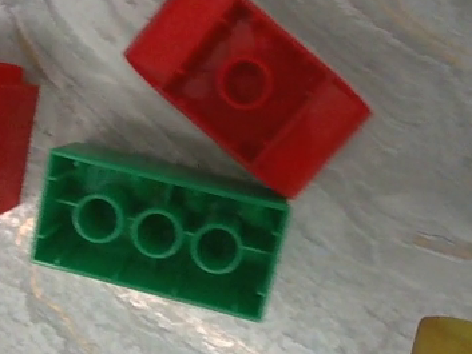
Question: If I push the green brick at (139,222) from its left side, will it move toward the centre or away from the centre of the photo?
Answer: Toward the centre.

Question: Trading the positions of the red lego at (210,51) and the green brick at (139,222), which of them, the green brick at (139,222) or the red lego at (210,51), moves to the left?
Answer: The red lego.

